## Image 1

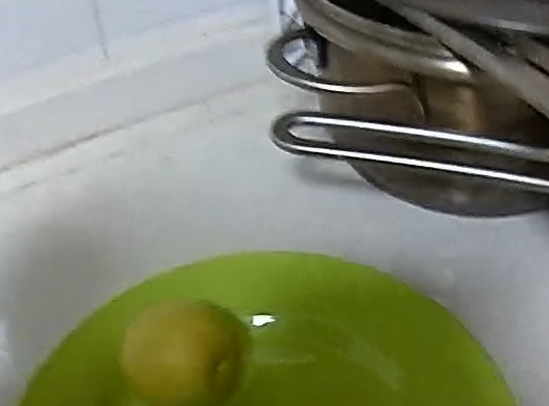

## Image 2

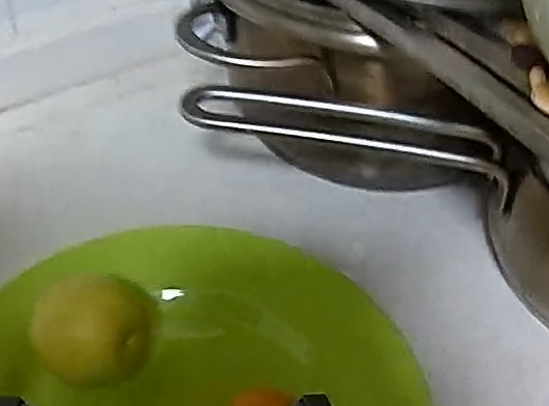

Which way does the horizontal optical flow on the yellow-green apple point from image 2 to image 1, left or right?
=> Right
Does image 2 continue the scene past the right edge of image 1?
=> Yes
